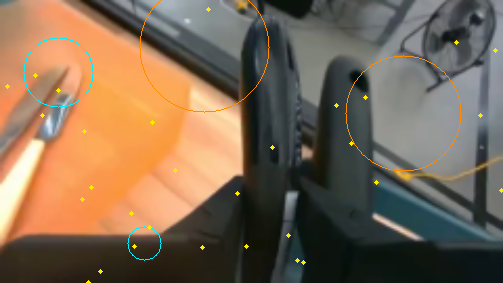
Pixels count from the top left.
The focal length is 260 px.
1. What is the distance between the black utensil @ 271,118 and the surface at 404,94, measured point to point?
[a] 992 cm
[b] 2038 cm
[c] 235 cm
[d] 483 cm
c
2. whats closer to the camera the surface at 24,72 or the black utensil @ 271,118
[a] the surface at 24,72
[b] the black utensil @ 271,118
b
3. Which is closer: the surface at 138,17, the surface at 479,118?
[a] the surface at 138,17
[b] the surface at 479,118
a
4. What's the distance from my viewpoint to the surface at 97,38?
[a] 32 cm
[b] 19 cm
a
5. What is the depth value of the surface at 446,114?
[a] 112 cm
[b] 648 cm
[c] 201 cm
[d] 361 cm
c
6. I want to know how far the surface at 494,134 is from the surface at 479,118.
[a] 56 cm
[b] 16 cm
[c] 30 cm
b
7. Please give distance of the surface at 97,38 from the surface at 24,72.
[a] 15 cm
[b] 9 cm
b
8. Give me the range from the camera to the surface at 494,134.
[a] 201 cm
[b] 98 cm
a
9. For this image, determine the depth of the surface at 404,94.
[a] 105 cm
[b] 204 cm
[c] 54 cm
b
